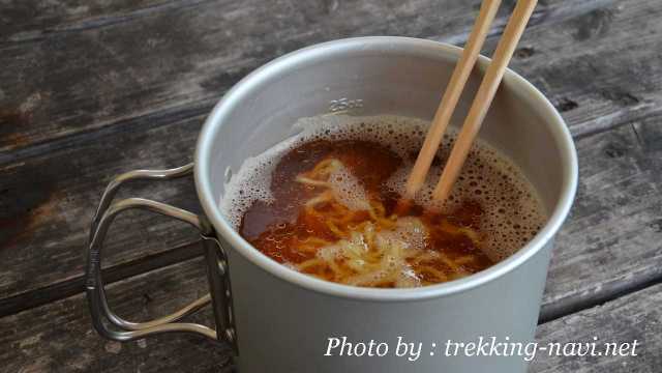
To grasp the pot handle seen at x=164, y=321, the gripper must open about 5 cm.
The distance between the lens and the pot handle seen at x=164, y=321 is 47 cm.
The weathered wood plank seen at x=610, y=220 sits 54 cm from the camera.
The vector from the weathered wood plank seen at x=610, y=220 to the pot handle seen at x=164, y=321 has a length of 19 cm.
